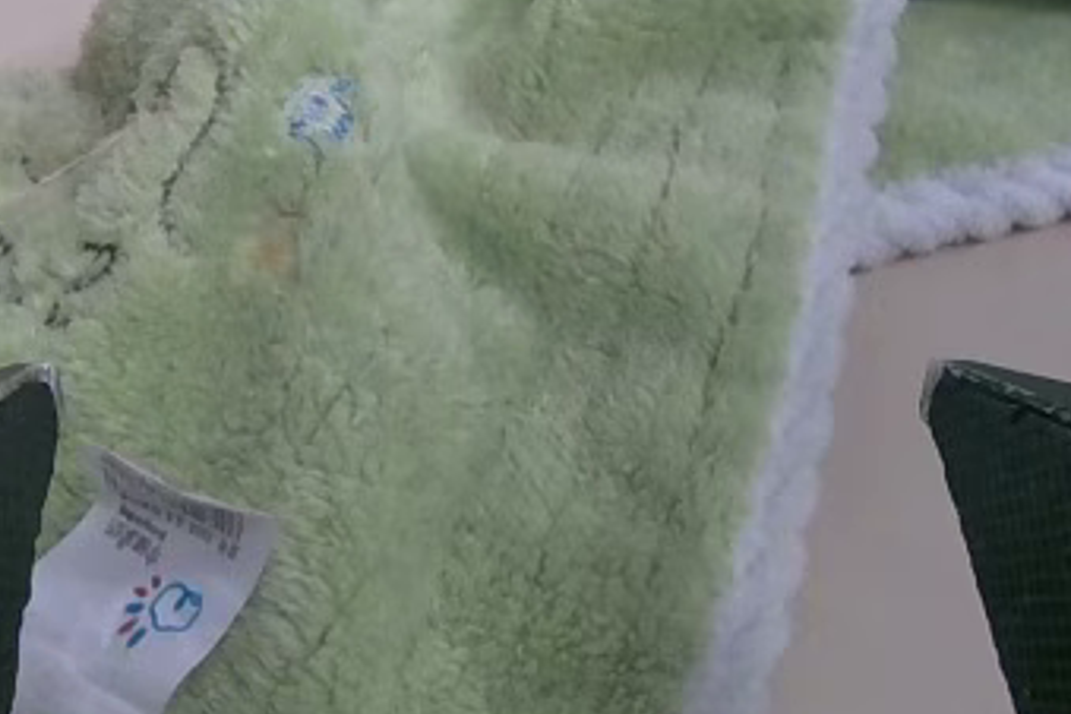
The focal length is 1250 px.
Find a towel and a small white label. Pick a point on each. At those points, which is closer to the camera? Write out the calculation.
Towel: pixel (453, 184), depth ~ 16.0 cm
Small white label: pixel (150, 576), depth ~ 13.4 cm
Comparison: 13.4 < 16.0
Closer to the camera: small white label
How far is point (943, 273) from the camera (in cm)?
16.5
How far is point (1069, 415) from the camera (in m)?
0.082
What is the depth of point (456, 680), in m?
0.127
